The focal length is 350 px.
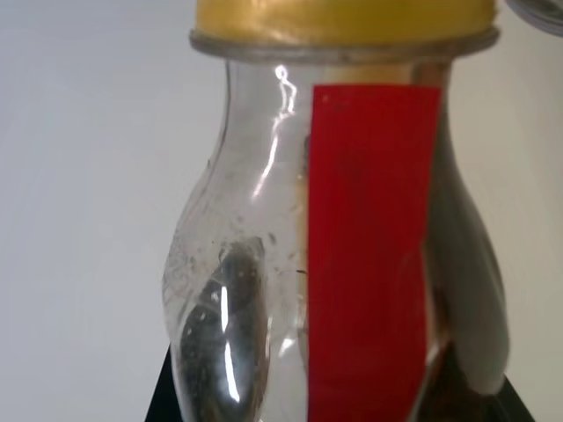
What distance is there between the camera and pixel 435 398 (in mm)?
49

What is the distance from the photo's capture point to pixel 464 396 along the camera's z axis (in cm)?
4.9

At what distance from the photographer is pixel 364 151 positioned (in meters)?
0.18
